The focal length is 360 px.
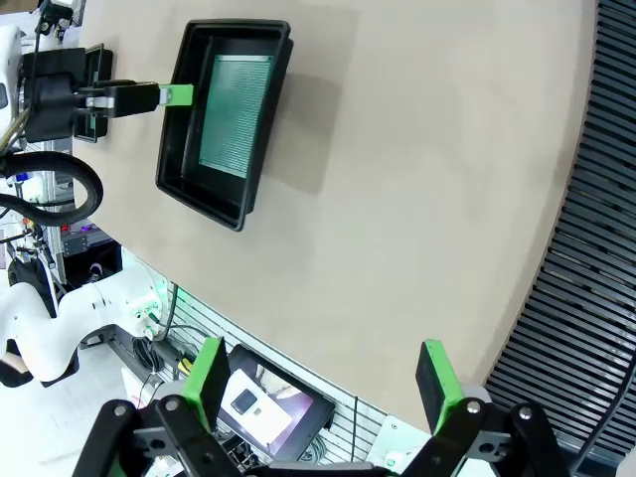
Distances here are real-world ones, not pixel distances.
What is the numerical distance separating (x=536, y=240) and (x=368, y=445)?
51.0 centimetres

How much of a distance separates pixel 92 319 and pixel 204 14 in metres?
0.691

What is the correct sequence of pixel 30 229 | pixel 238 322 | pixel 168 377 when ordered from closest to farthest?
pixel 238 322 < pixel 168 377 < pixel 30 229

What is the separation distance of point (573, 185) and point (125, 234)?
67.9 cm

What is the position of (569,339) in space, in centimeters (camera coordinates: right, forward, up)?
(19.8, 22.2, -7.1)

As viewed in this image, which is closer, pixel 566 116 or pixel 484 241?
pixel 566 116

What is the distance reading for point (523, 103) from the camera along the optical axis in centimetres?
22.2

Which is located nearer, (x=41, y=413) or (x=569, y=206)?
(x=569, y=206)

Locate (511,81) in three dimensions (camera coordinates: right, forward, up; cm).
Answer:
(14.8, 22.2, 12.7)

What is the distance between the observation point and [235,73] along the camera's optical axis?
0.319m

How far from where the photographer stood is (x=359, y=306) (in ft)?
1.161

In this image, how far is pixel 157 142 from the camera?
0.479 m

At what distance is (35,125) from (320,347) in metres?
0.377

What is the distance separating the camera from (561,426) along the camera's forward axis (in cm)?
23.4

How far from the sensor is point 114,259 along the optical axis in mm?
2416

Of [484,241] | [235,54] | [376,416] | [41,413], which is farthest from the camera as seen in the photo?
[41,413]

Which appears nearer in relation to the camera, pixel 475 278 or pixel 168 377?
pixel 475 278

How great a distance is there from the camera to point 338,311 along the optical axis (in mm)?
370

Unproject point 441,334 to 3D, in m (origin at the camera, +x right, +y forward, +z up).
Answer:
(0.116, 0.310, -0.080)

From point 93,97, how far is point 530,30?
0.367 meters

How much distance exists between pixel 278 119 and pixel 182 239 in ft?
0.817

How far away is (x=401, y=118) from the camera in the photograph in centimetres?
28.1

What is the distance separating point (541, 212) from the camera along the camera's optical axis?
0.773ft
